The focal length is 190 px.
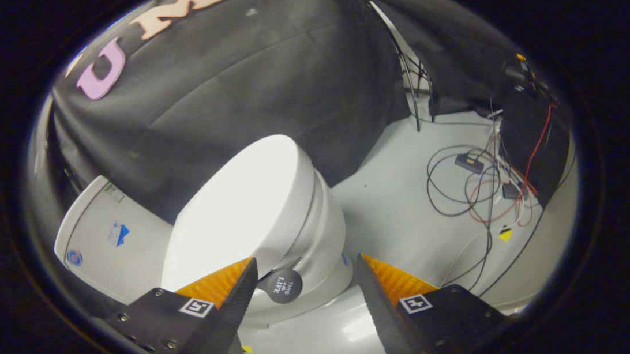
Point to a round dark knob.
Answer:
(283,286)

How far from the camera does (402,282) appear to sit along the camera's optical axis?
0.290ft

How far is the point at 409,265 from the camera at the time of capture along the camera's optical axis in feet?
1.33

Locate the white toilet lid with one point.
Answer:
(236, 205)

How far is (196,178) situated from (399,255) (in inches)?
30.47

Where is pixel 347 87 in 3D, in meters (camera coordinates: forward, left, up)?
(0.627, -0.121, 0.382)

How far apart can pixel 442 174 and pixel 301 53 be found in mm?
676

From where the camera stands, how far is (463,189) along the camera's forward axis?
0.48 m

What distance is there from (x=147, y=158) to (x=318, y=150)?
0.70 metres

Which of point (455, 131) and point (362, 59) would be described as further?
point (455, 131)

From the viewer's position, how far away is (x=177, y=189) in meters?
0.63

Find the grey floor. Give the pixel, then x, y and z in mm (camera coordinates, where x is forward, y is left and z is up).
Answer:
(389, 205), at (597, -253, -107)

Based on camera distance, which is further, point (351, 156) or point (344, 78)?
point (351, 156)

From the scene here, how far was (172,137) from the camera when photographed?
1.746 feet

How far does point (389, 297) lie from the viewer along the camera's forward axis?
74 millimetres

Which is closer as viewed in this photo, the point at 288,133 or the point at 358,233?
the point at 358,233

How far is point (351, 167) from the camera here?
811 millimetres

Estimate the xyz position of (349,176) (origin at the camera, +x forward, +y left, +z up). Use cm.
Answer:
(82.0, -15.0, 0.3)

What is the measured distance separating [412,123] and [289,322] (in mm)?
1100

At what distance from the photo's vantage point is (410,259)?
1.377 ft
